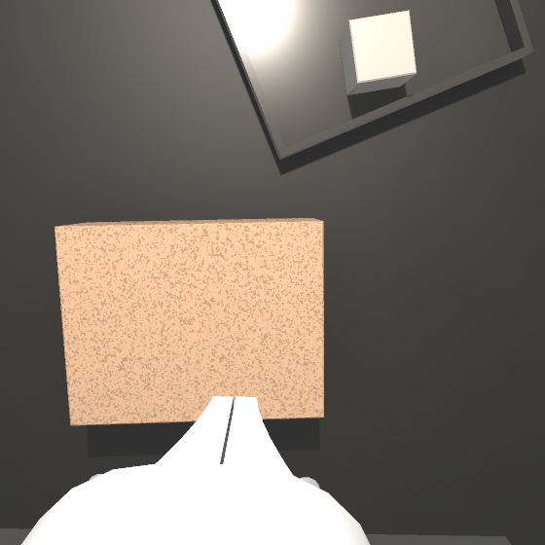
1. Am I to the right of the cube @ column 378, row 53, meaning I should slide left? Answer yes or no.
no
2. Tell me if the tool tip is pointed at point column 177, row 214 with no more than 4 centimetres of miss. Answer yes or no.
no
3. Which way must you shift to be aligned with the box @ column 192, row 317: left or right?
left
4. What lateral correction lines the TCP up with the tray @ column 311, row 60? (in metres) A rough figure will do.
0.04 metres to the right
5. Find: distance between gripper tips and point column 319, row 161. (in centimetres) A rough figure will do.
18 centimetres
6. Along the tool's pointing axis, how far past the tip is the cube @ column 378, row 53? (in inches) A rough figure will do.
5 inches
